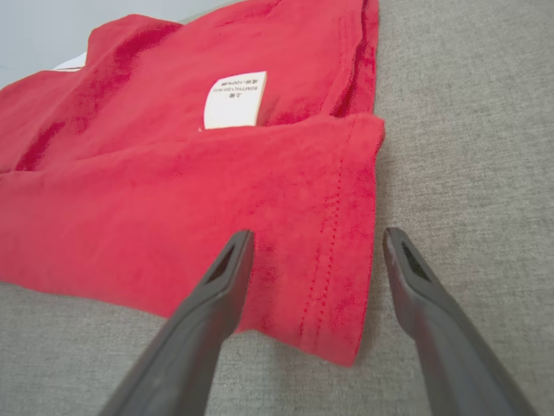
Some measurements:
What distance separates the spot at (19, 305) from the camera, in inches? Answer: 7.5in
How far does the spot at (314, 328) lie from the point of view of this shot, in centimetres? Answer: 10.8cm
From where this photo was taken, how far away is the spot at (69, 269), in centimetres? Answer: 17.6cm
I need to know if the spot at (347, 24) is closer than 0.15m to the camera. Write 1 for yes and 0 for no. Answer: 0
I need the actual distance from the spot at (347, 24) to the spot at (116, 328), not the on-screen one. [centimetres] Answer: 20.3cm
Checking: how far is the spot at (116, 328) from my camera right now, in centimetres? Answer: 15.2cm
